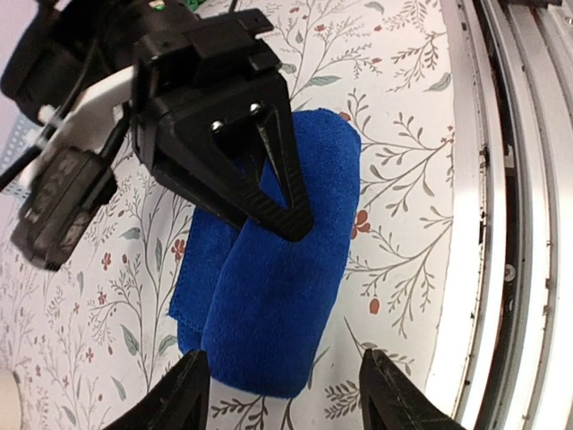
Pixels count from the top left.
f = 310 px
(1) Is it more than 400 mm from the camera to point (139, 377)?
Solution: No.
(2) Check if point (51, 399) is closer to camera than point (320, 371).
Solution: No.
(3) Point (349, 234) or point (333, 14): which one is farther away from the camera?
Solution: Point (333, 14).
(4) What is the distance between the camera and point (184, 374)? No need to be exact.
Solution: About 75 mm.
(5) Give the depth of point (303, 374) relative to the camera. No need to be exact.
Solution: About 131 mm.
